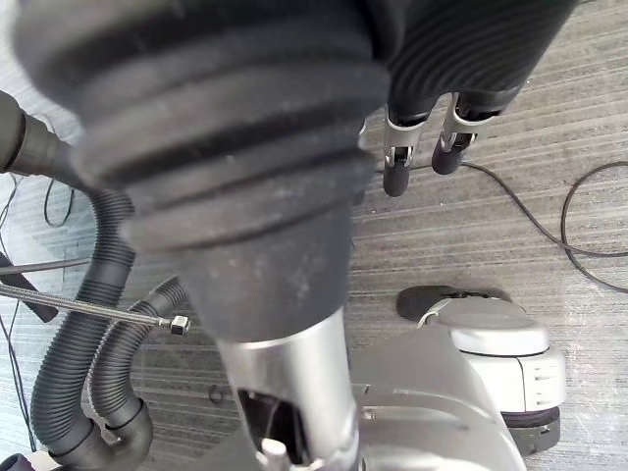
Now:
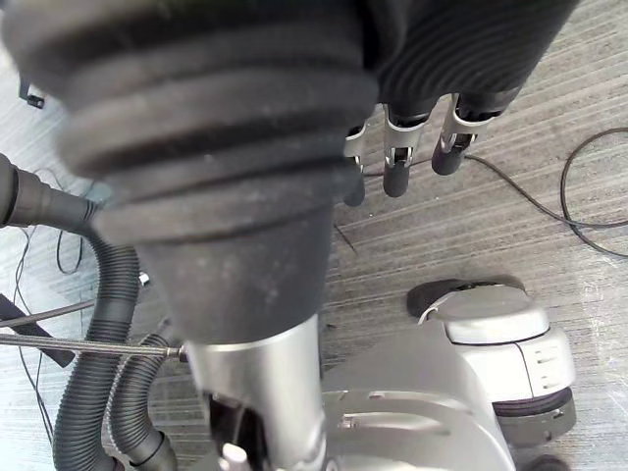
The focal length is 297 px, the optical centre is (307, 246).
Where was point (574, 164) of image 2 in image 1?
[579, 190]
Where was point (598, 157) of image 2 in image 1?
[603, 187]
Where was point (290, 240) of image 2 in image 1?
moved
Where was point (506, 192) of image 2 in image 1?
[510, 208]
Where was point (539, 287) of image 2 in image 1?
[526, 305]
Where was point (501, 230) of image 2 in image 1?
[499, 244]
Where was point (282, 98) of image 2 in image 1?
moved
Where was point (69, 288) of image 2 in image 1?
[54, 242]
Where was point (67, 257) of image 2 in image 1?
[55, 209]
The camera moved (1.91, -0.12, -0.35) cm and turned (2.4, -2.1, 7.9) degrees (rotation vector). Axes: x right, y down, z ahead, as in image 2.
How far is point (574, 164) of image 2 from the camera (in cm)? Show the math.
Same point in image 1: (579, 190)
Lens distortion: small
Corrected for the turn = (579, 190) rotated by (-2.4, 2.1, -7.9) degrees = (587, 163)
Disparity in x = 587 − 574 = 13 px
Pixels from centre = 587 − 307 = 280 px
Depth = (focal length × move right − pixels from centre × move ahead) / disparity = (297 × 1.91 − 280 × (-0.35)) / 13 = (567.27 − (-98)) / 13 = 665.27 / 13 = 51.2 cm
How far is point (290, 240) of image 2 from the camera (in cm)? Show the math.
Same point in image 1: it moved, so can't triangulate
Depth by eye ≈ 5.6 cm
